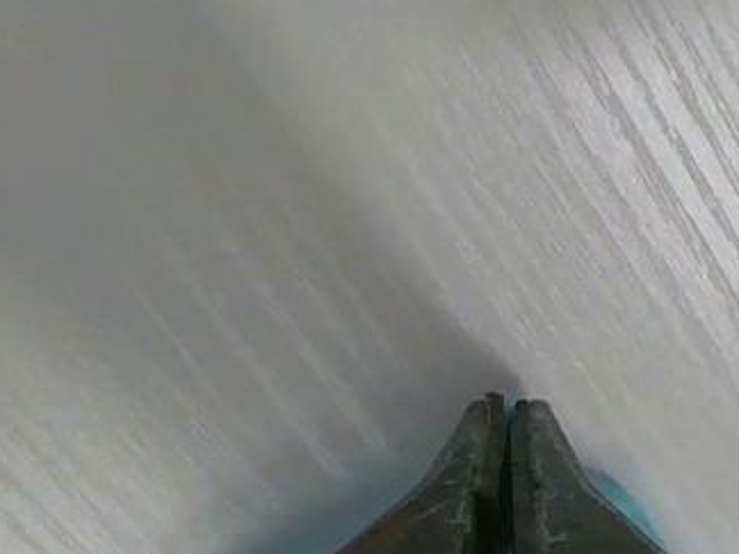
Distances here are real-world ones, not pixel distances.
Euclidean point (680, 96)–point (62, 217): 9 cm.
point (680, 96) depth: 14 cm.
point (62, 217) z distance from camera: 15 cm.
